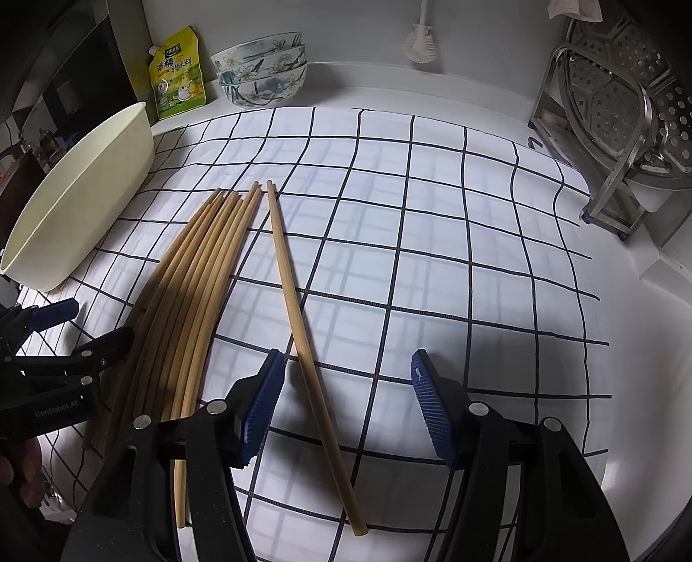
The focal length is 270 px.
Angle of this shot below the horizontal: 60°
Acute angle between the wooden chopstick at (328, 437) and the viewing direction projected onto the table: 13°
